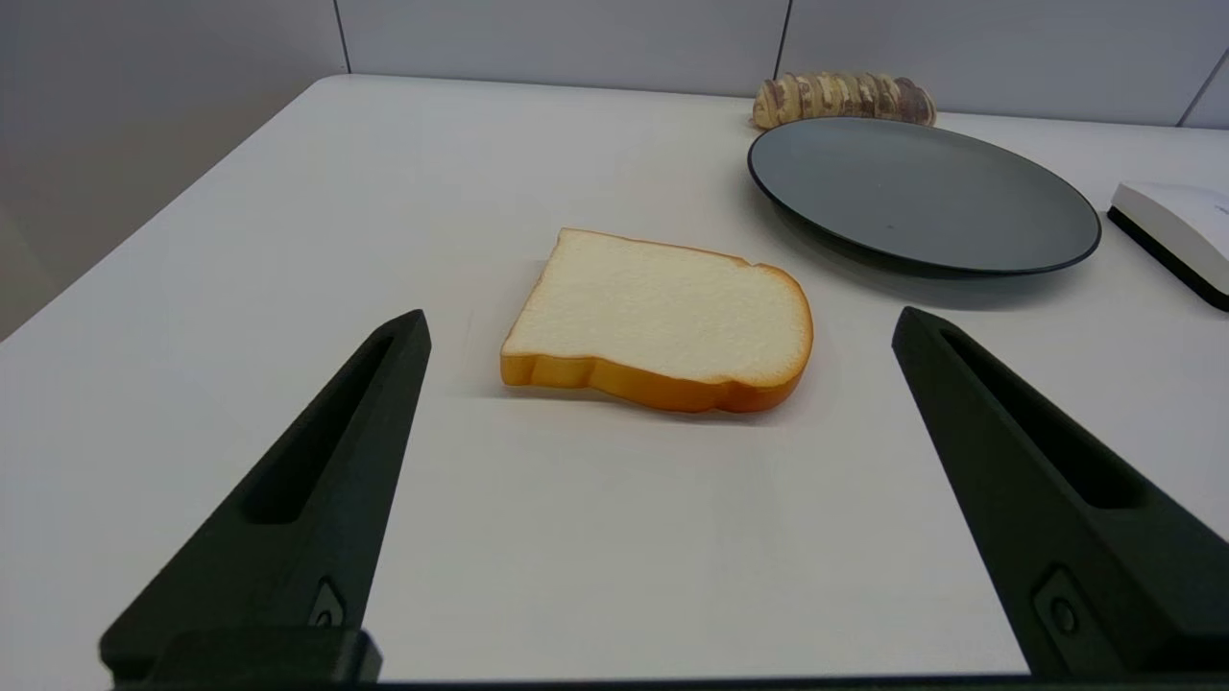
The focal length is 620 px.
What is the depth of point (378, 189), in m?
0.416
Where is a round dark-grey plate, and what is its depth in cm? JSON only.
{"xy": [915, 190], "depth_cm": 44.0}
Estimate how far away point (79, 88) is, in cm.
59.0
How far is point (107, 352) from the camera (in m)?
0.285
